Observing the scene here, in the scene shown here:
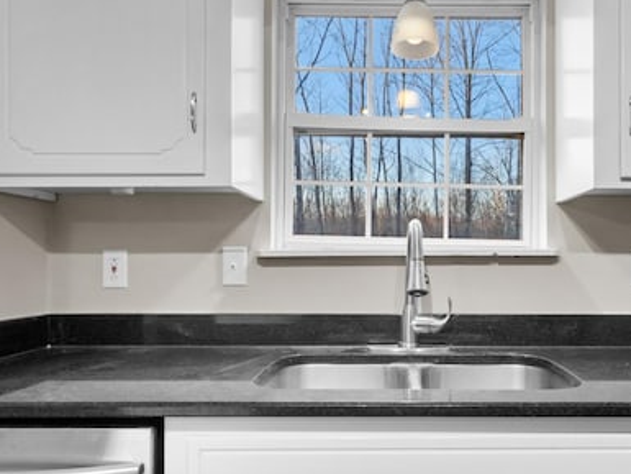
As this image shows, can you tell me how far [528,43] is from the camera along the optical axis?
1996 millimetres

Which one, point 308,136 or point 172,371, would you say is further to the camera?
point 308,136

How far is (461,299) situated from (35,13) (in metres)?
1.36

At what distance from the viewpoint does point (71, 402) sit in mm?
1227

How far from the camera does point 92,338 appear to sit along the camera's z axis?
1.99 m

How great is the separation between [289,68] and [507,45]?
712 mm

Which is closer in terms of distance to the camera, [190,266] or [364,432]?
[364,432]

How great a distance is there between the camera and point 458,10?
204cm

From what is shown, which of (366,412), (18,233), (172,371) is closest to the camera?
(366,412)

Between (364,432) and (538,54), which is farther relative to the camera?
(538,54)

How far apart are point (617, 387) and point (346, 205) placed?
3.46 feet

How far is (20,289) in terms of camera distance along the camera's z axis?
6.20 ft

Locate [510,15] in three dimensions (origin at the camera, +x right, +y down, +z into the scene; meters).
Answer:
(0.64, -0.72, 2.02)

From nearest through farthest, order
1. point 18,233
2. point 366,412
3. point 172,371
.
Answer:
point 366,412, point 172,371, point 18,233

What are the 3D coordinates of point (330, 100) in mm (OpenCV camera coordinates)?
(53, -440, 2076)

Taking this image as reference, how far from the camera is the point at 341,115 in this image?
2.04 metres

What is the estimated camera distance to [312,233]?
204 centimetres

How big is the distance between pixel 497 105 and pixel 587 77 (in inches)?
16.9

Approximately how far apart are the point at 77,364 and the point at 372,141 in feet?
3.55

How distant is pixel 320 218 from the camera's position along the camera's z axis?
80.6 inches

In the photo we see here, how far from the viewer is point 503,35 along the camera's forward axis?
2029 millimetres

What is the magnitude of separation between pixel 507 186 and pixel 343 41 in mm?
712

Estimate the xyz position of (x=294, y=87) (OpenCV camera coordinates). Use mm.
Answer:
(-62, -477, 2073)
